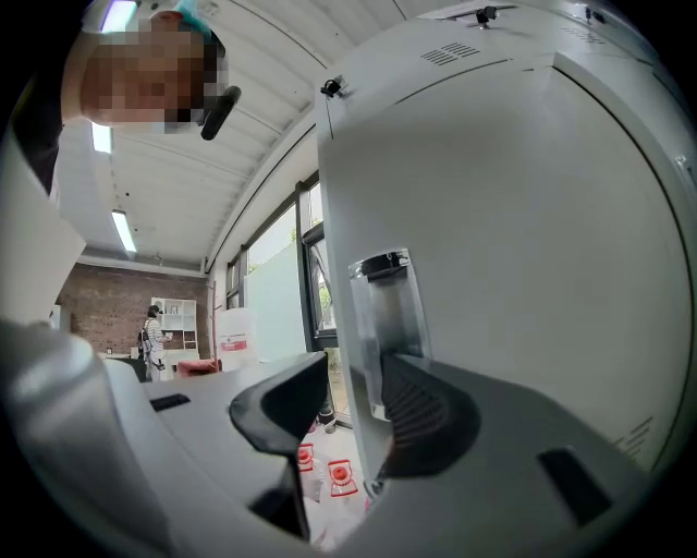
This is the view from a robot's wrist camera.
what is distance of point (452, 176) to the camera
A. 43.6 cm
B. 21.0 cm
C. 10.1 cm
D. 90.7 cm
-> C
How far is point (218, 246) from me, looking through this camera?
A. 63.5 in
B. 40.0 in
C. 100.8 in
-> C
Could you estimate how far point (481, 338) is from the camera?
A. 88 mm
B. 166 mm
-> A
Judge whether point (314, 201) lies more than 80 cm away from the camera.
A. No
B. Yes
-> B
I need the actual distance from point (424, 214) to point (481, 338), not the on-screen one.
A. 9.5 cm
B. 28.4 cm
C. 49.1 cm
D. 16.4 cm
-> A
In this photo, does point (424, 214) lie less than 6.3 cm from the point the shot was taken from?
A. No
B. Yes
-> A
